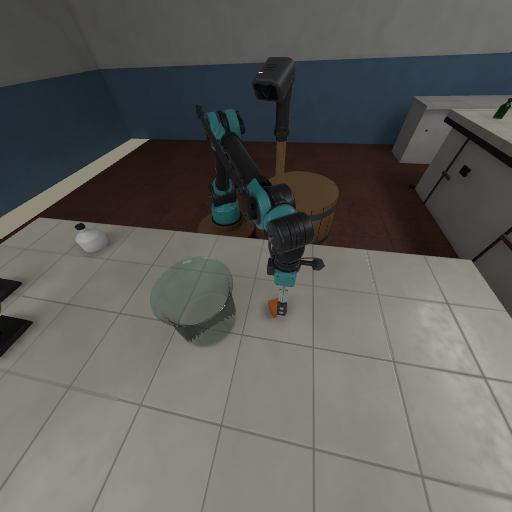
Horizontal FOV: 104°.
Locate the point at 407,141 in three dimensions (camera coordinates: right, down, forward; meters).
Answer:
(2.383, -1.801, 3.095)

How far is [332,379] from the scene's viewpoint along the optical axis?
53.2 cm

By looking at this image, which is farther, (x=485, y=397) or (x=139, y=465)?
(x=485, y=397)

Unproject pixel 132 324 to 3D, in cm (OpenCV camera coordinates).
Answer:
(-41.4, 23.0, 65.9)

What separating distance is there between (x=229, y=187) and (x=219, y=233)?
286mm

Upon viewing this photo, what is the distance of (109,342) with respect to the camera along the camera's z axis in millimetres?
623

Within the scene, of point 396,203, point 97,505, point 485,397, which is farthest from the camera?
point 396,203

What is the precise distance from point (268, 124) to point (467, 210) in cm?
348.3

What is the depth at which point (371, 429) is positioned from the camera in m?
0.463

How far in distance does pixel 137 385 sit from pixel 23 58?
4.830 m

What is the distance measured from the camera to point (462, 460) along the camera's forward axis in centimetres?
42.4

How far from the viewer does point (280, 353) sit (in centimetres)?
58.1

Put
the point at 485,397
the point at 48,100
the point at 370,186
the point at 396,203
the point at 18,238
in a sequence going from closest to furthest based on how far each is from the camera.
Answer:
the point at 485,397 < the point at 18,238 < the point at 396,203 < the point at 370,186 < the point at 48,100

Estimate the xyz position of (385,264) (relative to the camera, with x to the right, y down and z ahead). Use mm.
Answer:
(514, 34, 781)

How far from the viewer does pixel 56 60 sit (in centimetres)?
312.5

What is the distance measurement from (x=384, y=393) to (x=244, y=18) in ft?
15.349

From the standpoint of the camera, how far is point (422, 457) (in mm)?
430

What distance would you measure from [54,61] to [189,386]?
5.221 m

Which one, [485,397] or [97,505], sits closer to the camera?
[97,505]

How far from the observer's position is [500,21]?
258.8cm

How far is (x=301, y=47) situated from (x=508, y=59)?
2925 mm

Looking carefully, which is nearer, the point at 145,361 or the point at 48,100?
the point at 145,361

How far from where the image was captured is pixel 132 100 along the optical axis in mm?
4057
